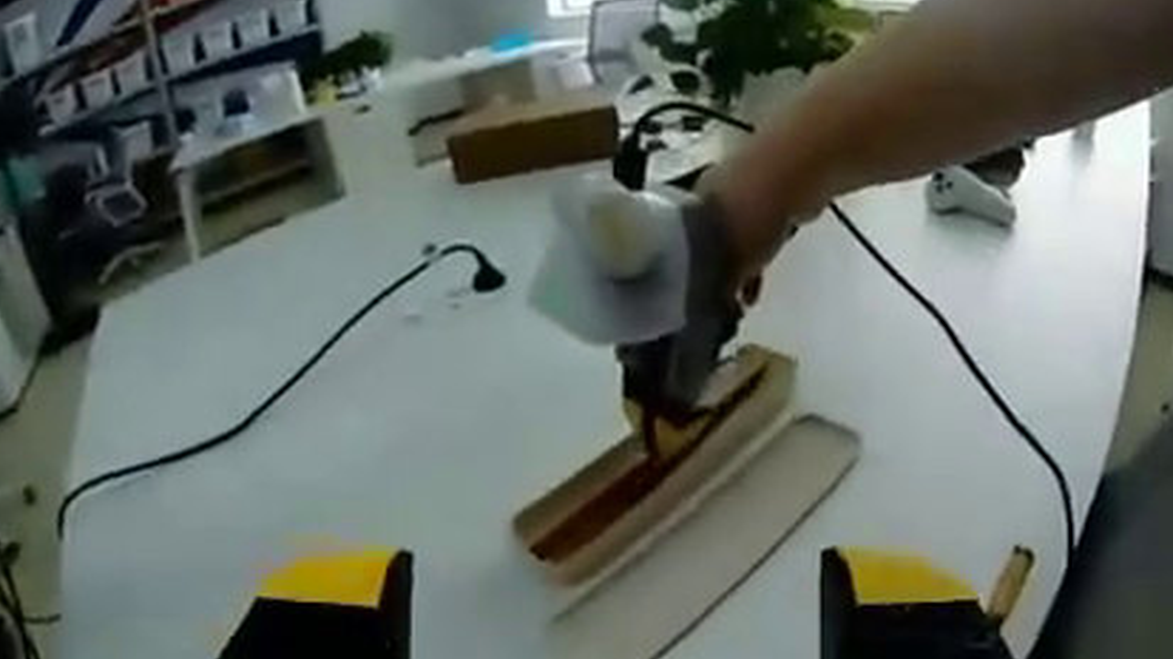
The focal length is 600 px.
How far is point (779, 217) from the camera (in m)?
0.280
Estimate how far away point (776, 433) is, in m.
0.402
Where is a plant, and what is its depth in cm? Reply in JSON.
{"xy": [768, 15], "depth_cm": 94.0}
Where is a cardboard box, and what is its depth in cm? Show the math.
Pixel: (509, 137)
Endpoints: (447, 150), (617, 119)
Span in pixels = sqrt((617 - 447)^2 + (150 - 119)^2) = 173 px
Actual span: about 30.1 cm
Depth = focal length * actual span / span in pixels = 600 * 30.1 / 173 = 104.4 cm
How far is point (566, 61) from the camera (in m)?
3.201
